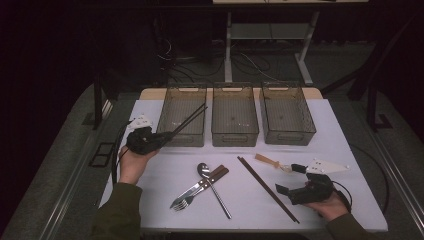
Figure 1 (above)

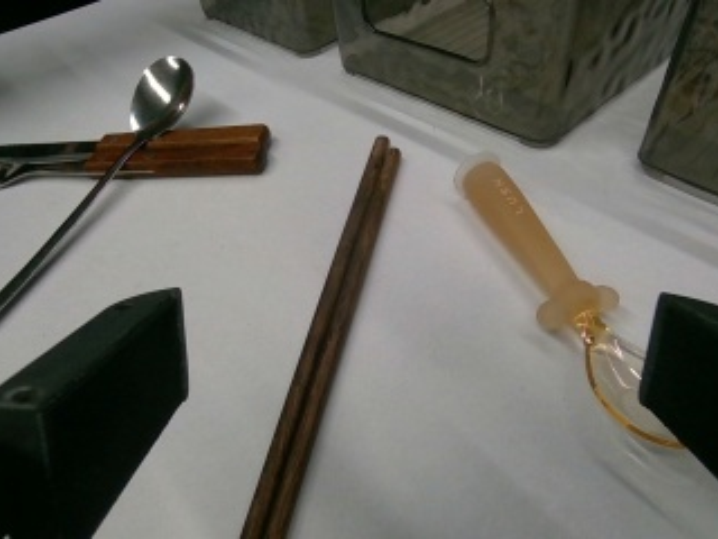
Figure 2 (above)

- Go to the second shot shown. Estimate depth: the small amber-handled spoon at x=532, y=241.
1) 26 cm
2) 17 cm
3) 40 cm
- 2)
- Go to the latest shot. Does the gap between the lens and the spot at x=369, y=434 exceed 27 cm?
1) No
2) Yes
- 1)
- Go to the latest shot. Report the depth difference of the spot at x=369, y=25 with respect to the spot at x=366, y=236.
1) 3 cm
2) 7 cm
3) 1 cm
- 2)
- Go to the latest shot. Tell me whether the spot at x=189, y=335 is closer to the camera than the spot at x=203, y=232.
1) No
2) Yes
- 2)
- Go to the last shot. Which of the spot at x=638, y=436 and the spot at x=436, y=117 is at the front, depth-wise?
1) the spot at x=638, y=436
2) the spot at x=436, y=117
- 1)
